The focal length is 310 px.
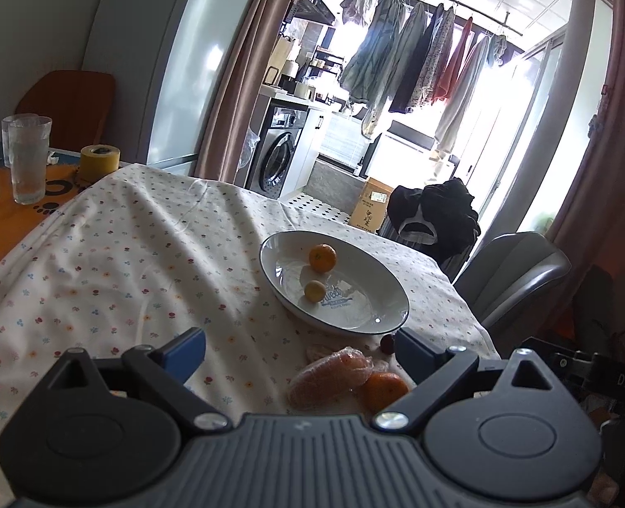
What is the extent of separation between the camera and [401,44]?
1.742 metres

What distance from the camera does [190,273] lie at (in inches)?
13.06

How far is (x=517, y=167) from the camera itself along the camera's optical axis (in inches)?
48.08

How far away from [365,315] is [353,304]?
0.075 feet

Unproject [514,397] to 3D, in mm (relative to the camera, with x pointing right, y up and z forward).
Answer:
(51, -36, 59)

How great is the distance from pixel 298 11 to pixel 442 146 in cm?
144.6

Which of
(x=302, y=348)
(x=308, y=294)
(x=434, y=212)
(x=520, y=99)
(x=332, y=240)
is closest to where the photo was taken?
(x=302, y=348)

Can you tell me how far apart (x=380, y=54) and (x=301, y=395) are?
2252mm

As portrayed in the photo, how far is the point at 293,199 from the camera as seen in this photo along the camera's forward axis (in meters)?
2.683

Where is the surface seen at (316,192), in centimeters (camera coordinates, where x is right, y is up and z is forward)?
(4.0, 60.2, 297.8)

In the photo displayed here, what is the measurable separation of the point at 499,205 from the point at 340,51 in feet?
7.131

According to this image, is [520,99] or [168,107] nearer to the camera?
[168,107]

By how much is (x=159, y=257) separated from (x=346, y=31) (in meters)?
2.998

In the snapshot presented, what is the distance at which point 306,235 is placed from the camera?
0.458 metres

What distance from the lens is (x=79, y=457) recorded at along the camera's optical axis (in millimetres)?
37

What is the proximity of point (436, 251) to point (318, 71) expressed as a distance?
7.197 ft

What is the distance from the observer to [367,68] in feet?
6.171

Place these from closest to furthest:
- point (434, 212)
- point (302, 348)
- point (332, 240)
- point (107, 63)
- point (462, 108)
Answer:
point (302, 348)
point (332, 240)
point (107, 63)
point (434, 212)
point (462, 108)

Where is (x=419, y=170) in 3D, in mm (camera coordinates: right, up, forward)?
(982, 756, 2640)

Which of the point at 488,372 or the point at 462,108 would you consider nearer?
the point at 488,372

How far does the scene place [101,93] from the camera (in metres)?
0.781

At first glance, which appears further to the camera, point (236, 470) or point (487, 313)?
point (487, 313)

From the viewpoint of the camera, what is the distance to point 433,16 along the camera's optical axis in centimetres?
170.1
